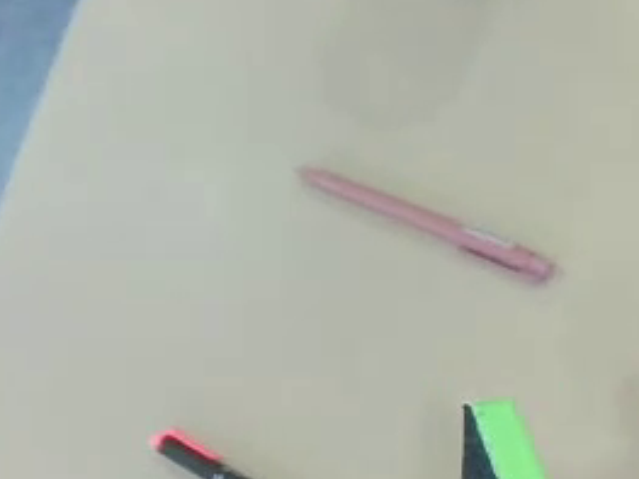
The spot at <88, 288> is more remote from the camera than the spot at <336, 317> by 8.1 cm.
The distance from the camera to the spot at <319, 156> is 45.6 cm.
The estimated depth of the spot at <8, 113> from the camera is 198.2 cm.
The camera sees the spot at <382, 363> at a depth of 41.9 cm.
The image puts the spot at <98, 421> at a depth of 49.4 cm.
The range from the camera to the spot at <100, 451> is 48.9 cm.
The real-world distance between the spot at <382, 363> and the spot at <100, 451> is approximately 18.1 cm.
